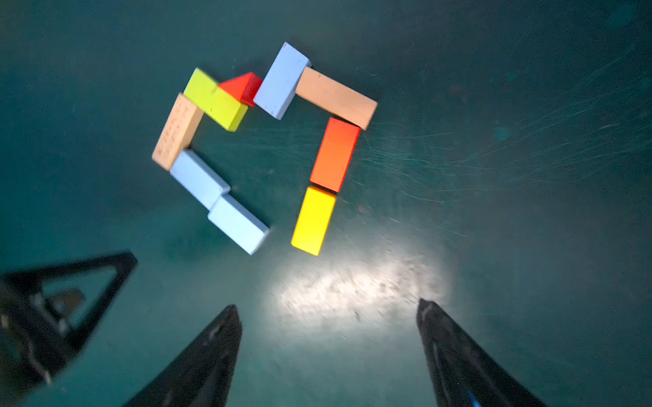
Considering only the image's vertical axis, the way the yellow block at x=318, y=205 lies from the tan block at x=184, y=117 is down.
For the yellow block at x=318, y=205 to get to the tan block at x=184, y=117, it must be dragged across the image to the left.
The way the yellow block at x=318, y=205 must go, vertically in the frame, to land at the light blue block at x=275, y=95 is up.
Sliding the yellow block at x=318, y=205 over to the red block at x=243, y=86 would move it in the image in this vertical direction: up.
